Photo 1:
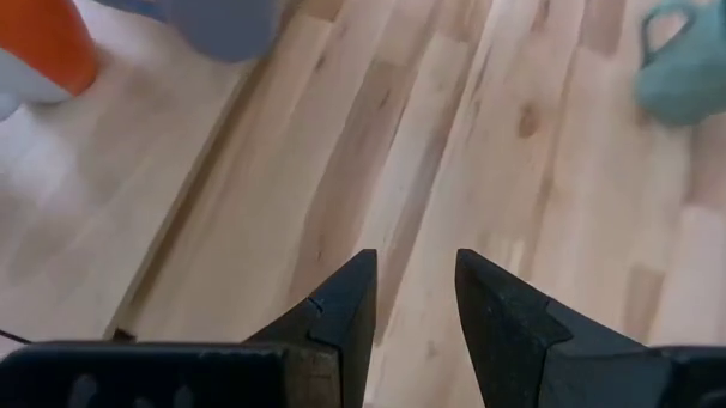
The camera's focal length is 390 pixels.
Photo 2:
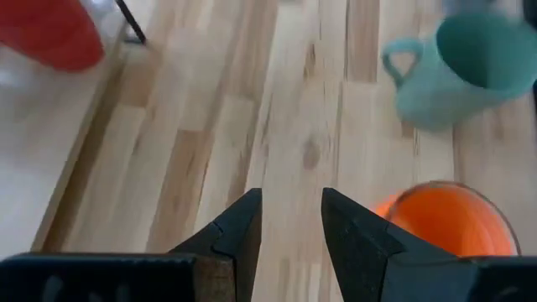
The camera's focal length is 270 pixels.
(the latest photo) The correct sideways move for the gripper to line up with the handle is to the right.
